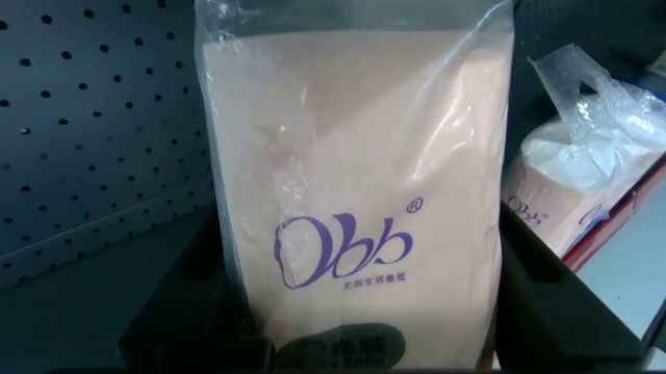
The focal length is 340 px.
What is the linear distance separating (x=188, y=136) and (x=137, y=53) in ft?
0.315

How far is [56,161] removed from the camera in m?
0.322

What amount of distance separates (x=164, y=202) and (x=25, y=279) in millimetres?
152

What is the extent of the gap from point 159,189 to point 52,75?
5.71 inches

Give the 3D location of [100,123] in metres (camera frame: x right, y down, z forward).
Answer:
(-0.224, -0.066, 0.330)

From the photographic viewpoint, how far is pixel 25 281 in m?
0.349

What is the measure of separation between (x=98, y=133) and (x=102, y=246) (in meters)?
0.130

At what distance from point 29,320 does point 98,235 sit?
9.5cm

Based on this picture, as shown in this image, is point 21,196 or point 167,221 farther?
point 167,221

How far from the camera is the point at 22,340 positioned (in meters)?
0.316

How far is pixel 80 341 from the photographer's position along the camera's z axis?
1.053ft

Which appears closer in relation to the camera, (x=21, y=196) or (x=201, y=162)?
(x=21, y=196)

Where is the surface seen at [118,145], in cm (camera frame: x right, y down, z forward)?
(-21.8, -4.6, 34.7)

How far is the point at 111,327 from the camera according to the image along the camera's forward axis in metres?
0.332

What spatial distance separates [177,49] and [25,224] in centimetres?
22.6

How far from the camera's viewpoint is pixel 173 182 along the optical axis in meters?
0.395

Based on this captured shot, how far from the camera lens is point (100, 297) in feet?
1.142

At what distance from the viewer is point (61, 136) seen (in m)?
0.317

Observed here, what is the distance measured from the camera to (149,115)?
353 millimetres

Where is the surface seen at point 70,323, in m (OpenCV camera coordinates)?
(-0.254, 0.129, 0.329)

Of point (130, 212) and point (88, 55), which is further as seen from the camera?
point (130, 212)
